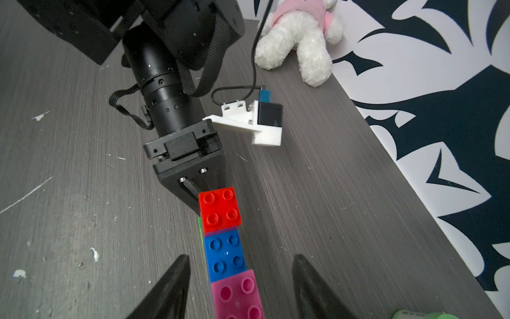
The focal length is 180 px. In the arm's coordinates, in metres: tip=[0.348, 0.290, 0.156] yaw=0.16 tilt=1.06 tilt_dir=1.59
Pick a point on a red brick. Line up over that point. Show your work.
Red brick: pixel (220, 209)
Spot straight below the gripper: (230, 270)
Gap right in the image: about -0.014 m
Gap up in the image: about 0.040 m
Image right, in the arm's axes = (cos(yaw), sin(yaw)) = (cos(0.16), sin(0.16)) = (0.987, 0.159)
Image up, in the arm's axes = (-sin(yaw), cos(yaw)) = (-0.159, 0.987)
Move = gap right * image right + gap up * image up = -0.014 * (0.987, 0.159) + 0.040 * (-0.159, 0.987) = (-0.020, 0.037) m
New position = tip + move = (0.348, 0.290) + (-0.020, 0.037) = (0.328, 0.327) m
Length of the move = sqrt((-0.020)^2 + 0.037^2) = 0.042 m
Lined up before moving (within 0.02 m)? 0.042 >= 0.02, so no
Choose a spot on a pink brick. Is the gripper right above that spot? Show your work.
Pink brick: pixel (237, 294)
Spot straight below the gripper: (230, 270)
Gap right in the image: about 0.004 m
Gap up in the image: about -0.015 m
Image right, in the arm's axes = (cos(yaw), sin(yaw)) = (cos(0.16), sin(0.16)) = (0.987, 0.159)
Image up, in the arm's axes = (-sin(yaw), cos(yaw)) = (-0.159, 0.987)
Move = gap right * image right + gap up * image up = 0.004 * (0.987, 0.159) + (-0.015) * (-0.159, 0.987) = (0.006, -0.014) m
New position = tip + move = (0.348, 0.290) + (0.006, -0.014) = (0.354, 0.276) m
Length of the move = sqrt(0.006^2 + (-0.014)^2) = 0.015 m
Lined up (within 0.02 m)? 0.015 < 0.02, so yes
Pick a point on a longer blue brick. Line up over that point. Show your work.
Longer blue brick: pixel (224, 255)
Spot straight below the gripper: (230, 270)
Gap right in the image: about -0.005 m
Gap up in the image: about 0.010 m
Image right, in the arm's axes = (cos(yaw), sin(yaw)) = (cos(0.16), sin(0.16)) = (0.987, 0.159)
Image up, in the arm's axes = (-sin(yaw), cos(yaw)) = (-0.159, 0.987)
Move = gap right * image right + gap up * image up = -0.005 * (0.987, 0.159) + 0.010 * (-0.159, 0.987) = (-0.007, 0.009) m
New position = tip + move = (0.348, 0.290) + (-0.007, 0.009) = (0.341, 0.299) m
Length of the move = sqrt((-0.007)^2 + 0.009^2) = 0.011 m
Lined up before moving (within 0.02 m)? 0.011 < 0.02, so yes
